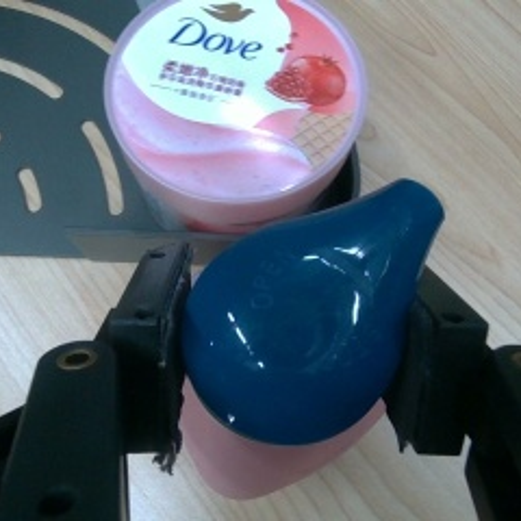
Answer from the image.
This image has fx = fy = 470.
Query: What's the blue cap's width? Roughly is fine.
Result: 4 centimetres
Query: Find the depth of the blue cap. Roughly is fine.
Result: 8 centimetres
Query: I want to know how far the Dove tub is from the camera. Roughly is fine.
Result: 17 centimetres
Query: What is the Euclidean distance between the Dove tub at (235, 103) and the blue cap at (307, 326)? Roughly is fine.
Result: 11 centimetres
